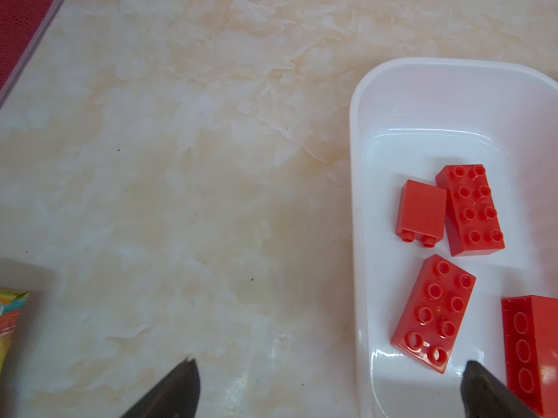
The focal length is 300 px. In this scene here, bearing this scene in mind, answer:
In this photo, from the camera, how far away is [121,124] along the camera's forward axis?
0.273 m

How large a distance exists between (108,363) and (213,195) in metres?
0.122

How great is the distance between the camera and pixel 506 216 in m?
0.213

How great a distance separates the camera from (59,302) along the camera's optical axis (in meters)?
0.229

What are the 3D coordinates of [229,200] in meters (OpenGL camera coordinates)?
(-0.036, 0.006, -0.242)

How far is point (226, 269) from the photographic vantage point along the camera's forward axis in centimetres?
22.4

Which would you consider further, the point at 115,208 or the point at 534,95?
the point at 115,208

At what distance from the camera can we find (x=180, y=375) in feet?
0.299

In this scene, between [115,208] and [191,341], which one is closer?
[191,341]

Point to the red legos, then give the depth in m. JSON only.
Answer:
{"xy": [434, 313], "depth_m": 0.180}

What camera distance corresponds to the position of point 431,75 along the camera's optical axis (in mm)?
198

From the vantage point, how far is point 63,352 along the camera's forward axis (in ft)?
0.715

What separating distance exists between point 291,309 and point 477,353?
0.438ft

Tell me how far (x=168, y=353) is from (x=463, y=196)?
23.1 cm

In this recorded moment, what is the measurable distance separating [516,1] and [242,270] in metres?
0.397

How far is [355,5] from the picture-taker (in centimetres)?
30.2

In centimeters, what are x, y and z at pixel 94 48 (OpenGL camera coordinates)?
(-16.4, 13.8, -30.4)

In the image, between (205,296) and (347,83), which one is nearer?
(205,296)
